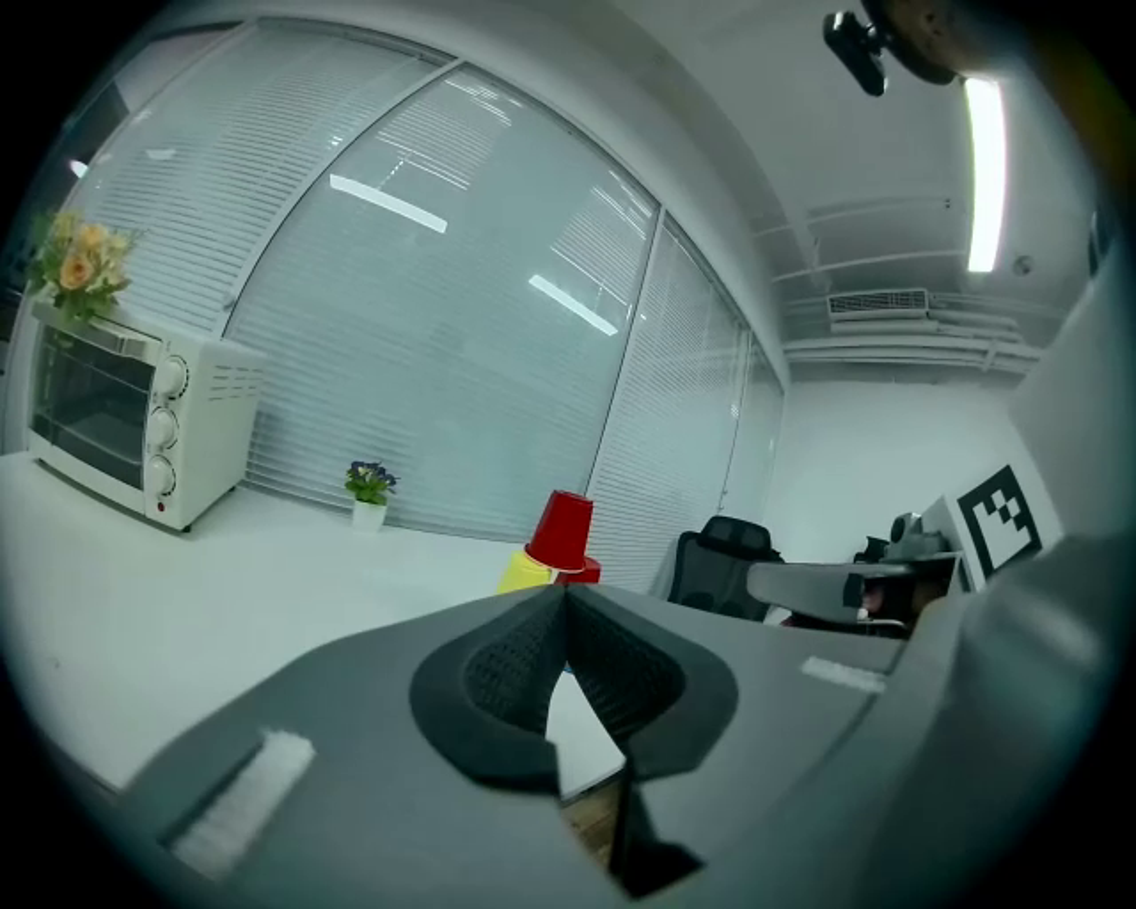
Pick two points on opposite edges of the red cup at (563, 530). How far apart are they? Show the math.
True size ≈ 5.5 cm
Opposite edges: (540, 521), (586, 540)
Apparent size = √((586 − 540)² + (540 − 521)²) = 50 px
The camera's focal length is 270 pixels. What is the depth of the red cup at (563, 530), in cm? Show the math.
Depth = focal length × true size ÷ apparent size = 270 × 5.5 ÷ 50 = 29.7 cm
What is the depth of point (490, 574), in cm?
51.2
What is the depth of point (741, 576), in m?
1.043
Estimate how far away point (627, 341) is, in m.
0.932
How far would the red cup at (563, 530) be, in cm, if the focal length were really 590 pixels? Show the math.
Depth = focal length × true size ÷ apparent size = 590 × 5.5 ÷ 50 = 64.9 cm
